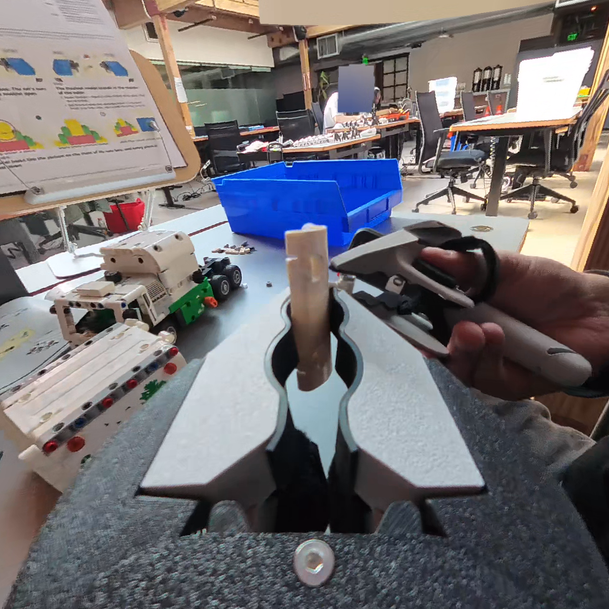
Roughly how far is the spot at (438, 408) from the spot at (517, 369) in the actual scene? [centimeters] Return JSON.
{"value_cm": 15.6}
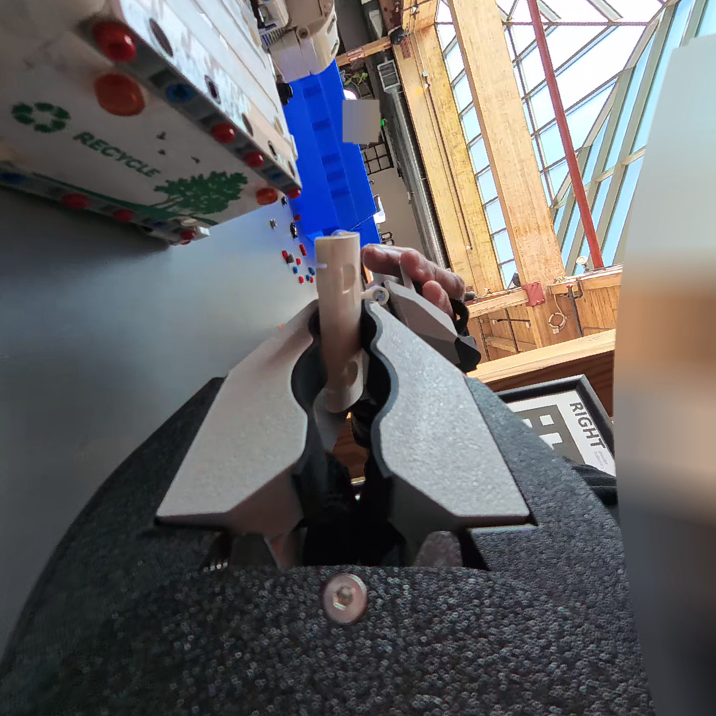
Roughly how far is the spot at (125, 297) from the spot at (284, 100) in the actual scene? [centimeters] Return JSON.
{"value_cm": 18.3}
